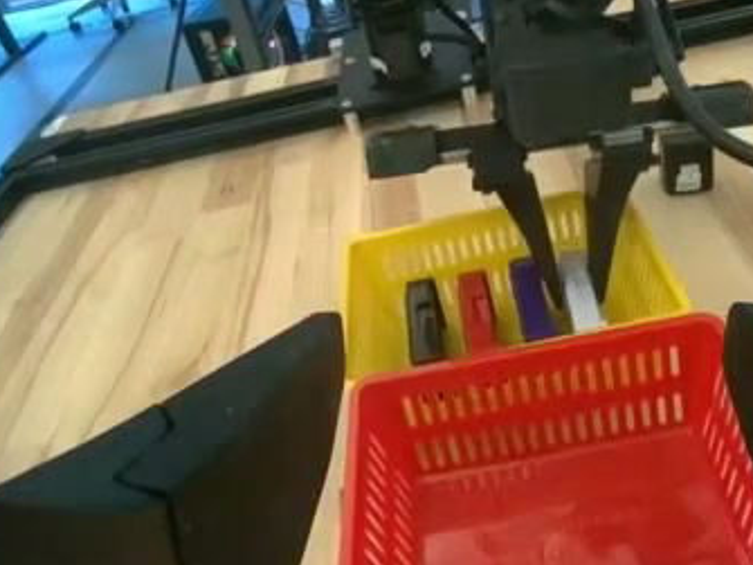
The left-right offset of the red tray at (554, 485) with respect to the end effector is 2.2 cm to the right.
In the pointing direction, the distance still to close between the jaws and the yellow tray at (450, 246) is 27.0 cm.
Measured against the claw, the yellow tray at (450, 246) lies left.
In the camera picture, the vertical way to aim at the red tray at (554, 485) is down.
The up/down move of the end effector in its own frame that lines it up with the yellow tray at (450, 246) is 10.1 cm down.
